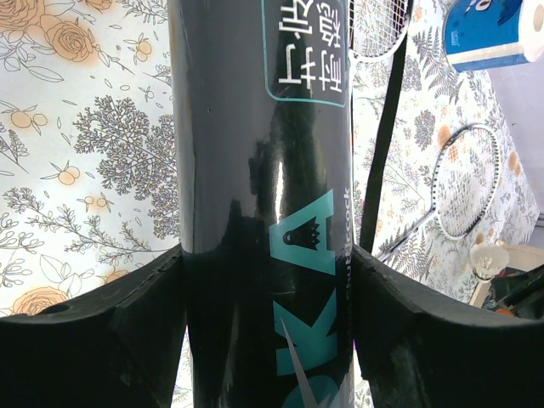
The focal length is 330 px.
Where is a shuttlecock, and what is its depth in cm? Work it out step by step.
Pixel: (490, 258)
Edge pixels: (473, 270), (501, 246)
Apparent size = sqrt((501 - 473)^2 + (270 - 246)^2) = 37 px
True size ≈ 6.9 cm
Distance = focal length * true size / apparent size = 330 * 6.9 / 37 = 61.5 cm
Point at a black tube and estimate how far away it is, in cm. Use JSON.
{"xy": [265, 156], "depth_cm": 9.7}
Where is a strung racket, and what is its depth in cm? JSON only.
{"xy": [467, 169], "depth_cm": 60.1}
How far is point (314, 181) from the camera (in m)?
0.102
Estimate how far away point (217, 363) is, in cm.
10.6
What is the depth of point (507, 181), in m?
0.710
